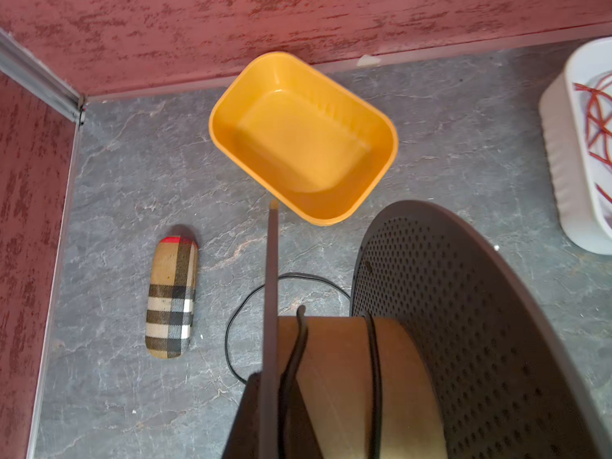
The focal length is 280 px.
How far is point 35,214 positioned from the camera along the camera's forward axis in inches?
16.94

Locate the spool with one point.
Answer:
(336,359)

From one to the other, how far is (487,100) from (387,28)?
17.6cm

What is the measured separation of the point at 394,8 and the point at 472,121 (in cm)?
18.6

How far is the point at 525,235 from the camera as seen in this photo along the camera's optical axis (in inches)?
15.82

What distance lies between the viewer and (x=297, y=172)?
0.428 metres

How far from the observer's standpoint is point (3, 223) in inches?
14.95

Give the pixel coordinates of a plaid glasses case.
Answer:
[173,300]

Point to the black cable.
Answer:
(375,369)

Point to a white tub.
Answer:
(562,176)

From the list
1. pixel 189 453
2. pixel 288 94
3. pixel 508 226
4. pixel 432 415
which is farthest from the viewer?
pixel 288 94

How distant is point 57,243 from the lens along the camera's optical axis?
1.545ft

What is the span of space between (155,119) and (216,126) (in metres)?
0.161

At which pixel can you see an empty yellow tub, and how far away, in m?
[305, 147], 0.436 m

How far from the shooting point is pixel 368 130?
40.6 centimetres

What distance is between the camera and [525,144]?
42.6 cm

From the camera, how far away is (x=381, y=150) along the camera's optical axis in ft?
1.298

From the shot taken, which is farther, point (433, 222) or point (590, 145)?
point (590, 145)

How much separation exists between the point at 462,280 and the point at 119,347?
467 millimetres

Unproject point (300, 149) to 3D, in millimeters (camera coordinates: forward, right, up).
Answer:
(436, -12, 117)

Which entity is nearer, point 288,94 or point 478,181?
point 478,181

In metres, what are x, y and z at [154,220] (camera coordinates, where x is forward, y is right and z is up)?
(0.426, -0.249, 0.014)
